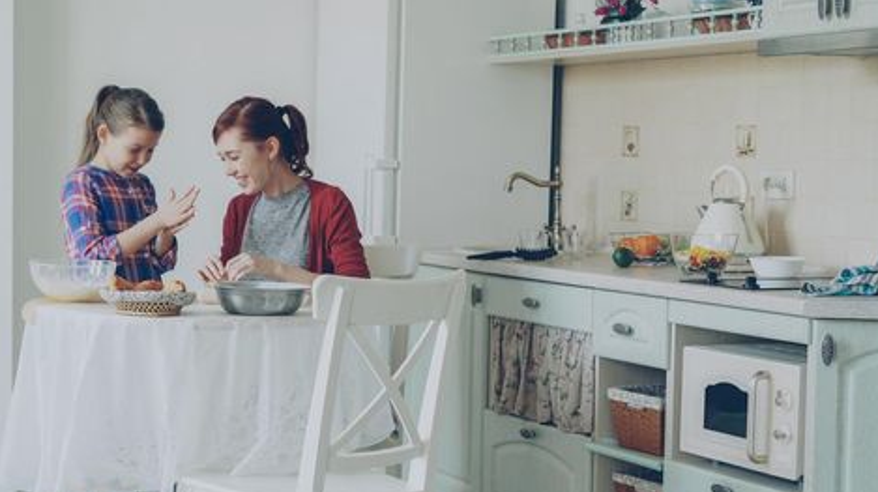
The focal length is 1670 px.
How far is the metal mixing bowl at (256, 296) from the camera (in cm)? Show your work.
Edge pixels: (215, 290), (310, 290)
Actual size ≈ 21.2 cm
Size in pixels = 310 - 215 = 95 px
Distance = focal length · actual size / size in pixels = 1670 · 21.2 / 95 = 372.7 cm
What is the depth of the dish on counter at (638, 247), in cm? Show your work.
Edge pixels: (611, 251), (673, 246)
Actual size ≈ 17.4 cm
Size in pixels = √((673 - 611)² + (251 - 246)²) = 62 px
Distance = focal length · actual size / size in pixels = 1670 · 17.4 / 62 = 468.7 cm
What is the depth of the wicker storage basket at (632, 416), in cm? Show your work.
Edge pixels: (639, 386), (639, 452)
Actual size ≈ 16.9 cm
Size in pixels = 452 - 386 = 66 px
Distance = focal length · actual size / size in pixels = 1670 · 16.9 / 66 = 427.6 cm
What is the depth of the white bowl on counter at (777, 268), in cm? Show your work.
Edge pixels: (750, 266), (803, 266)
Actual size ≈ 12.7 cm
Size in pixels = 803 - 750 = 53 px
Distance = focal length · actual size / size in pixels = 1670 · 12.7 / 53 = 400.2 cm
